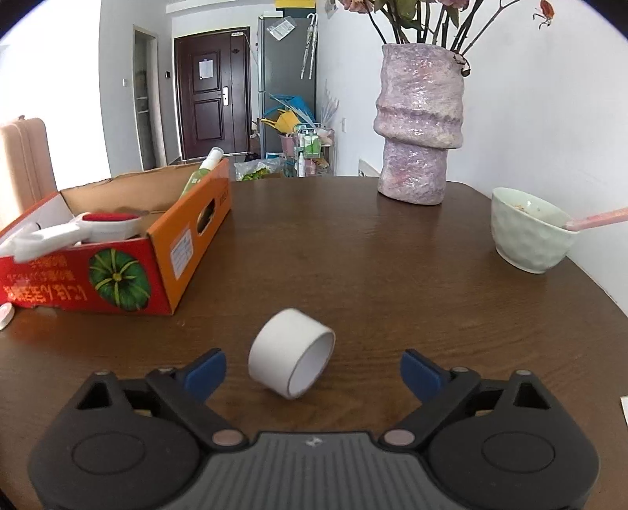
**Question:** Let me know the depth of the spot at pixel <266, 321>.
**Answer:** That's 20.9 centimeters.

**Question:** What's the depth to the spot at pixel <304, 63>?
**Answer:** Roughly 219.8 centimeters.

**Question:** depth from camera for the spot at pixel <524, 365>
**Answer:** Close to 16.7 centimeters.

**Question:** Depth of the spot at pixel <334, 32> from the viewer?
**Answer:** Its depth is about 145.3 centimeters.

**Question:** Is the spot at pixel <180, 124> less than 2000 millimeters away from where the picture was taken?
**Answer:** Nope

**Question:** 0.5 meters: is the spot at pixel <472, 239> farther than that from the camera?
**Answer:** Nope

